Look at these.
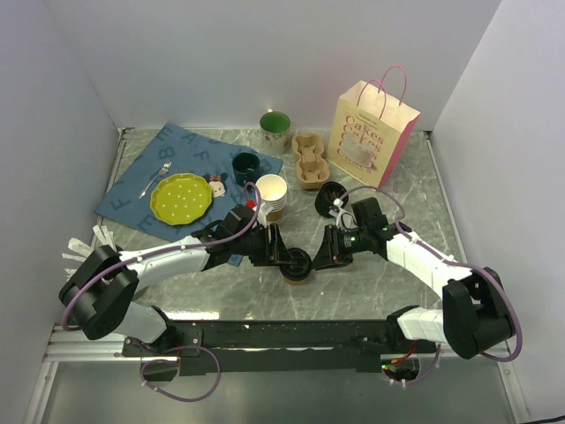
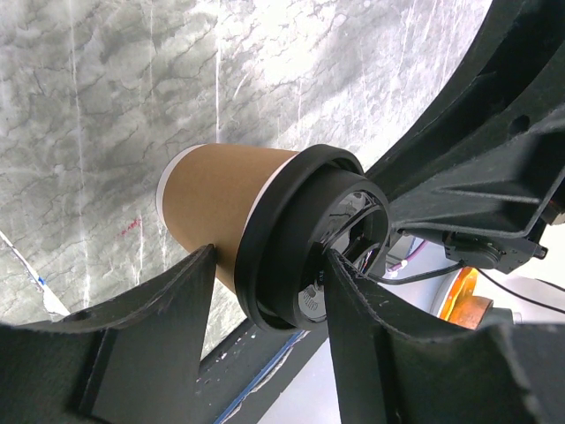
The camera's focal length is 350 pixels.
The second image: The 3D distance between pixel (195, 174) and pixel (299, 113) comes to 4.9 inches.
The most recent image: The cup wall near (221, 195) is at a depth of 5.8 inches.
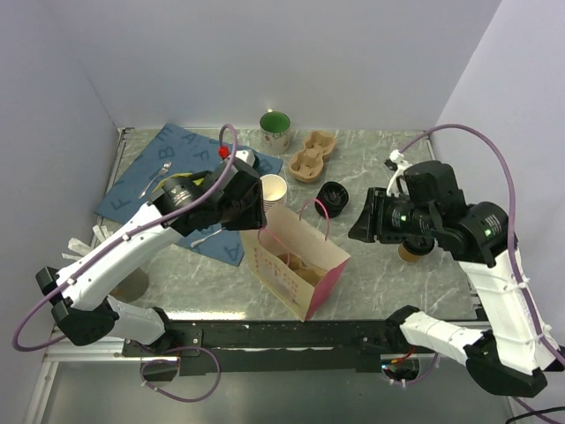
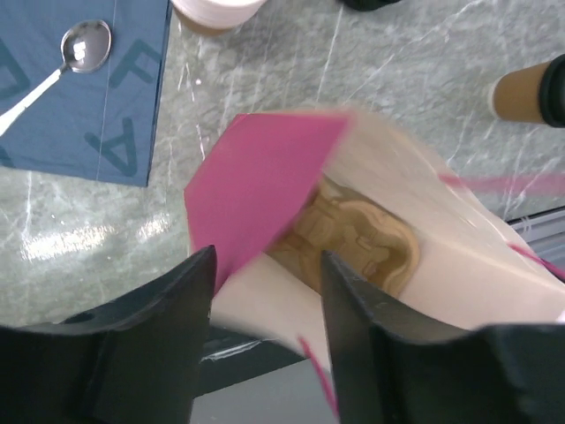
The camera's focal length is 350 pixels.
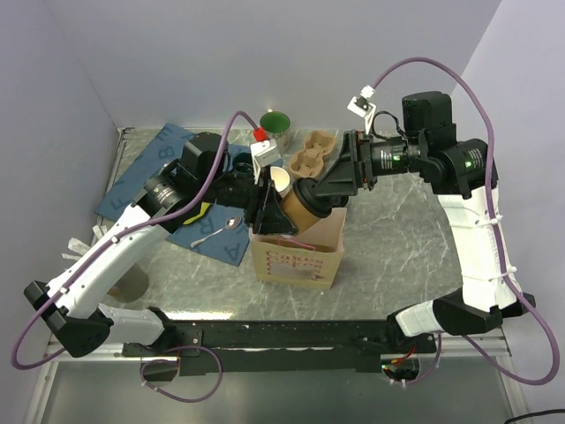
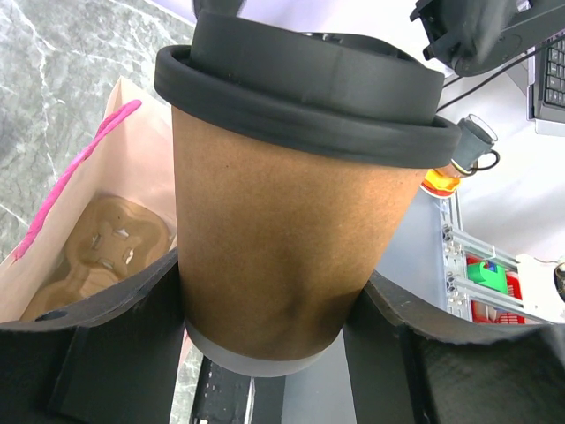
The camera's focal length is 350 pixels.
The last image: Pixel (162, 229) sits 17.7 inches from the camera.
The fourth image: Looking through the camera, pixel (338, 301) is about 3.8 inches away.
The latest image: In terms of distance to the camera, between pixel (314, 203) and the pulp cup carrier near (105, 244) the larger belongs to the pulp cup carrier near (105, 244).
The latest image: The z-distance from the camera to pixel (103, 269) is 15.6 inches.
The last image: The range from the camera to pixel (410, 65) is 2.7 inches.
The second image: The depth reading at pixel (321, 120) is 11.2 inches.
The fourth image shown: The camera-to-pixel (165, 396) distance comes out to 3.3 inches.
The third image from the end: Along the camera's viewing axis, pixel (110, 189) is 14.6 inches out.
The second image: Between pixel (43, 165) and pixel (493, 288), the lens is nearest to pixel (43, 165).
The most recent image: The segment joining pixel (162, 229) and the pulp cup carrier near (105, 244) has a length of 2.9 inches.
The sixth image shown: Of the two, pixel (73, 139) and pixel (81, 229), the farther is pixel (73, 139).
